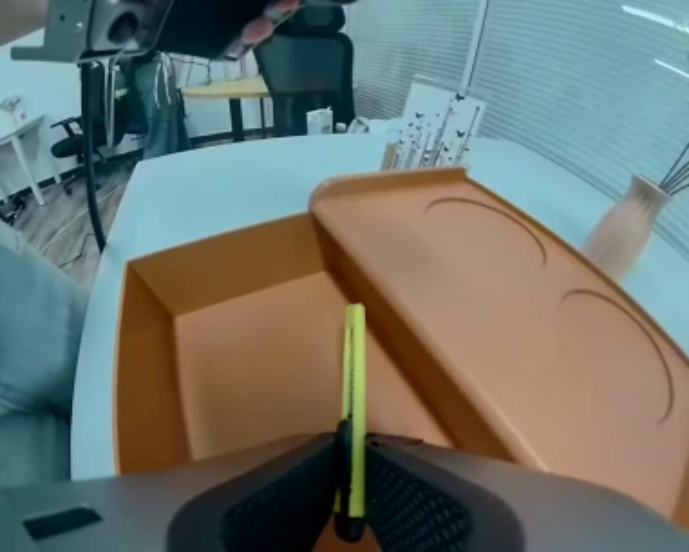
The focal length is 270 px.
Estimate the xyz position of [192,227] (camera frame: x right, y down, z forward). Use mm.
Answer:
(-159, -53, 265)

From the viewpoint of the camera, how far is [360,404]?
11.7cm

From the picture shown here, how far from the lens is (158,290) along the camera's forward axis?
15.6cm

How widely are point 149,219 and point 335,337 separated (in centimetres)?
26.1

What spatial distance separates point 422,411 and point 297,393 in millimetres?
71

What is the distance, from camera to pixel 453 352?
10.3 cm

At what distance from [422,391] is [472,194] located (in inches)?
6.15

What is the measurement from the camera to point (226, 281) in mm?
178

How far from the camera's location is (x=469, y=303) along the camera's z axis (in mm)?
122

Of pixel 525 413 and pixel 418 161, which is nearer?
pixel 525 413

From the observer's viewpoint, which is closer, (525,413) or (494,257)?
(525,413)

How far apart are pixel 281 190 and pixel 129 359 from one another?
0.275 m

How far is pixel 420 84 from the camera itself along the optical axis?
0.288 m

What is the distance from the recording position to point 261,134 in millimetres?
2873

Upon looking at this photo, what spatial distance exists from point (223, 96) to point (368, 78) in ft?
2.721

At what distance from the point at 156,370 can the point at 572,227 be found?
53.7cm

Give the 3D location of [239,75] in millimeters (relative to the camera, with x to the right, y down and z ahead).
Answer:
(-744, -1449, 1666)

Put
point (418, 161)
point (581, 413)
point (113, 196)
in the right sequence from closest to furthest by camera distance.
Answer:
point (581, 413)
point (418, 161)
point (113, 196)

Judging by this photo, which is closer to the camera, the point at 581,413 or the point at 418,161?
the point at 581,413

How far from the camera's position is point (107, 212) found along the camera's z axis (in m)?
1.815

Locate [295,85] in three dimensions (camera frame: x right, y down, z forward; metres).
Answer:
(-0.221, -0.866, 1.108)

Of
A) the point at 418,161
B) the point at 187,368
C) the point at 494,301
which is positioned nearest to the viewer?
the point at 494,301

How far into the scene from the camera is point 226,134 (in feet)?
9.827
